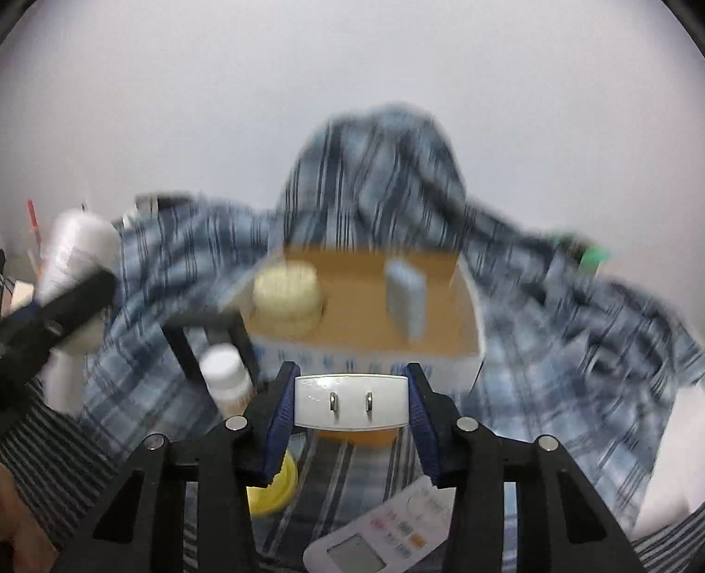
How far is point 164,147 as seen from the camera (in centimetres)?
51.3

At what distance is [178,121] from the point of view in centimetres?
47.9

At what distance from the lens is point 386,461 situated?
0.532 feet

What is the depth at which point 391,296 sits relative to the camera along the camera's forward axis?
282mm

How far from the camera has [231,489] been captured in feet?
0.164

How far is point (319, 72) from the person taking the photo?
0.414 metres

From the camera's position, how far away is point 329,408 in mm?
101

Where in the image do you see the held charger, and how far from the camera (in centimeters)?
(350, 402), 10.3 centimeters

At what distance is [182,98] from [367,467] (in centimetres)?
72.6

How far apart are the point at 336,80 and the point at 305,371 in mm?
482

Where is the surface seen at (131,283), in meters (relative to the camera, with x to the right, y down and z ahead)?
(-0.312, -0.007, 0.316)

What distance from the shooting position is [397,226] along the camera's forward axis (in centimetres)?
38.5

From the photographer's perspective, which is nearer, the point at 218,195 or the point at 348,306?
the point at 348,306

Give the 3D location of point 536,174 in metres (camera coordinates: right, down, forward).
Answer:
(0.355, -0.219, 0.438)

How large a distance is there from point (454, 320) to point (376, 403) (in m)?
0.217

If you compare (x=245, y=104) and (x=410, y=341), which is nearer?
(x=410, y=341)

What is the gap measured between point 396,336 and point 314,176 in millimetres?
230
